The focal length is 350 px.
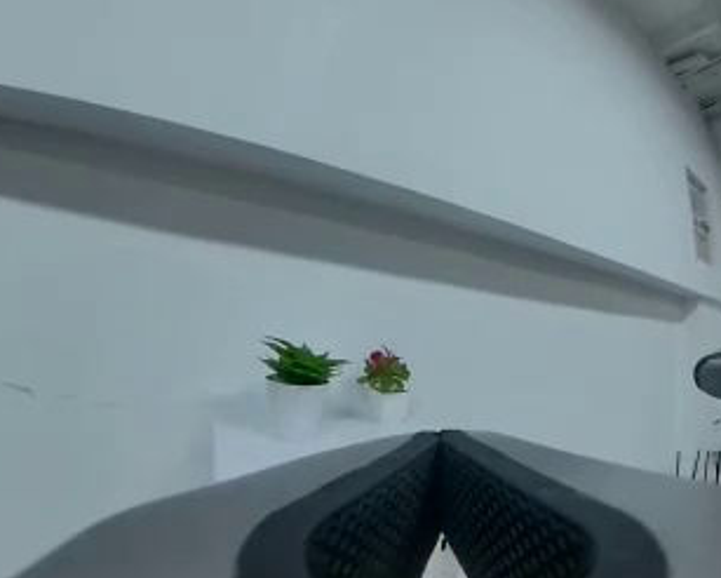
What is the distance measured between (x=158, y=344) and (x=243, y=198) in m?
0.339

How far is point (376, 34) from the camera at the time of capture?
70.7 cm

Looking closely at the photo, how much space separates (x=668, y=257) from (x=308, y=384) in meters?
1.594

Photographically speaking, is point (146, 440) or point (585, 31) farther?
point (585, 31)

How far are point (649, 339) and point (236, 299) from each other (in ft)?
5.776

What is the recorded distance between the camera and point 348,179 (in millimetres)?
704

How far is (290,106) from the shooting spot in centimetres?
62.6

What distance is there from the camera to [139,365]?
0.659 m

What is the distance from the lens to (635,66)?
4.282 ft

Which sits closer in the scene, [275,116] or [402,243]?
[275,116]

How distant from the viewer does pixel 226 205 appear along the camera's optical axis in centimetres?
73.6

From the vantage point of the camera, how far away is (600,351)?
1182 mm

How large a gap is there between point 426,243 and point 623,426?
49.21 inches

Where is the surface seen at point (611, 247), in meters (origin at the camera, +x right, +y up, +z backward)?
(0.847, 0.133, -1.004)

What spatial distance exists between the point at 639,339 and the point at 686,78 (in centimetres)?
210.3

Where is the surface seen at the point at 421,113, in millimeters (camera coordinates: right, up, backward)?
(128, 397, -737)

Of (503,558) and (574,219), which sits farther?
(574,219)

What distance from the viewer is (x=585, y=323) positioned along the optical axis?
1.157m

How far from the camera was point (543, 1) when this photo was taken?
100.5cm

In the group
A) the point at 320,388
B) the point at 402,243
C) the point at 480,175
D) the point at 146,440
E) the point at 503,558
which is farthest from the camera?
the point at 402,243

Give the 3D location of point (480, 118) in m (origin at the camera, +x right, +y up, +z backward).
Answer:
(0.295, 0.439, -0.808)

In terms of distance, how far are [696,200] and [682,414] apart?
1333mm

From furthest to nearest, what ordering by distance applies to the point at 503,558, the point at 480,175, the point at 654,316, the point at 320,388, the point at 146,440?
the point at 654,316, the point at 480,175, the point at 146,440, the point at 320,388, the point at 503,558
